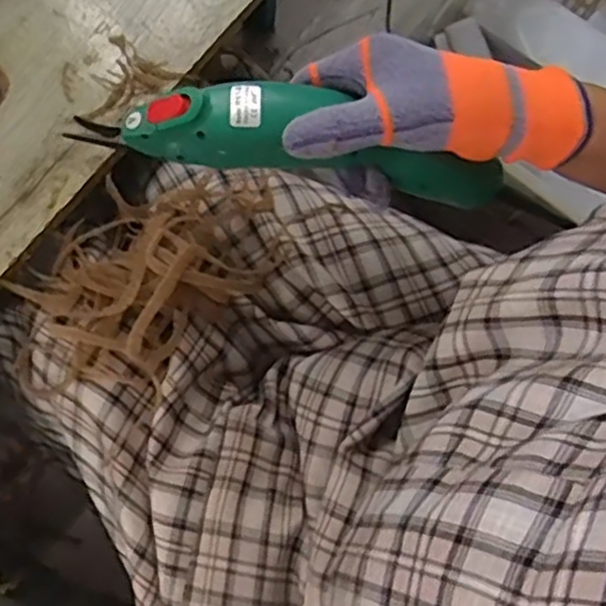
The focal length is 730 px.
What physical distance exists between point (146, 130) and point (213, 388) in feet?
0.614

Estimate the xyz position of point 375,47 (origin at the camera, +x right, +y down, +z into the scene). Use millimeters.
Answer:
(38, -134, 367)

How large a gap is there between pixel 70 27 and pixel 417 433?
0.361 m

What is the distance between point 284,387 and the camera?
1.620ft

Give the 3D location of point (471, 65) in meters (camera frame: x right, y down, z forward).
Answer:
(0.085, -0.121, 0.361)

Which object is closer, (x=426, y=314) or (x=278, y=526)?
(x=278, y=526)

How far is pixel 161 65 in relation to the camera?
0.485 meters

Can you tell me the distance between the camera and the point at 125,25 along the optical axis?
0.489 m

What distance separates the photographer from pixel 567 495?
0.728ft

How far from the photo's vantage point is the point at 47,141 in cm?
46.9

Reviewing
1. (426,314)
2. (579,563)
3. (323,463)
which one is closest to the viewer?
(579,563)

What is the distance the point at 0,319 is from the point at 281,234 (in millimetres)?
207

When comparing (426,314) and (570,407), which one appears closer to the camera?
(570,407)

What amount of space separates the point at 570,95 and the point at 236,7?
0.252 metres

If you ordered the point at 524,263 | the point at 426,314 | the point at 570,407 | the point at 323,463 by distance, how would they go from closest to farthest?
the point at 570,407
the point at 524,263
the point at 323,463
the point at 426,314

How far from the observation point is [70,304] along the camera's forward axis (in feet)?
1.516

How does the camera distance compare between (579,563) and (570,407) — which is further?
(570,407)

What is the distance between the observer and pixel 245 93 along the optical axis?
360 mm

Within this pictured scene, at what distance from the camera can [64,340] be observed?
17.96 inches

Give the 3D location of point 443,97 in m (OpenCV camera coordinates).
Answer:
(0.068, -0.101, 0.349)

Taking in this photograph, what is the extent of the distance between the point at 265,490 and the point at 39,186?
24.0 centimetres

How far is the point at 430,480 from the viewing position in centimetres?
27.4
